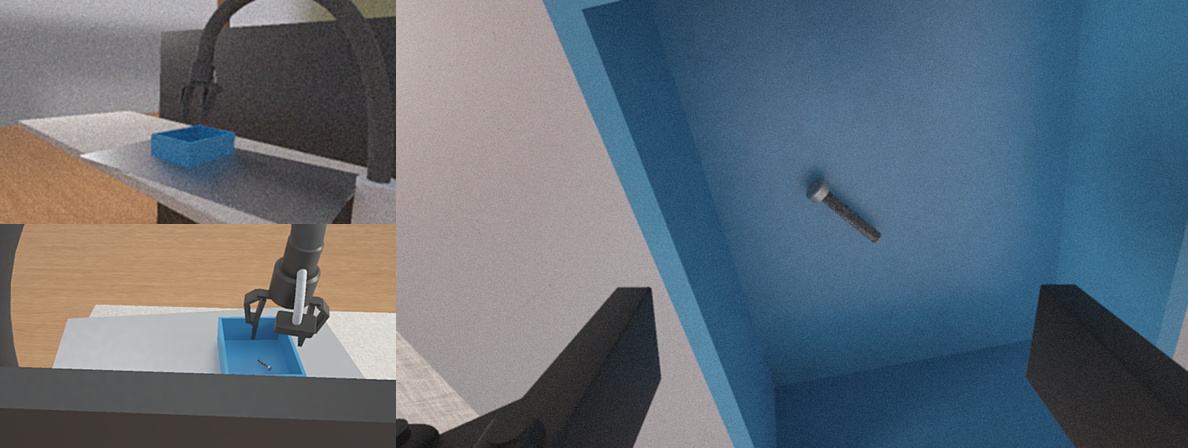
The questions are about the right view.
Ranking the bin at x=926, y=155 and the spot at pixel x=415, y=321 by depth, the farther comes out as the spot at pixel x=415, y=321.
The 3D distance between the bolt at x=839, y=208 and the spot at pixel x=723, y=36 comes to three inches.
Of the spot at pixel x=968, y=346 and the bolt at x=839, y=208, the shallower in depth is the bolt at x=839, y=208.
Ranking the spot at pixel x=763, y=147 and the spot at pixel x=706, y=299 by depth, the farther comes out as the spot at pixel x=763, y=147.
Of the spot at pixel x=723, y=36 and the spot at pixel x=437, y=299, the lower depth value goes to the spot at pixel x=723, y=36.
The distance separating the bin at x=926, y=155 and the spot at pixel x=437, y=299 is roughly eight inches.
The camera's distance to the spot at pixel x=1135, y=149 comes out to six inches.
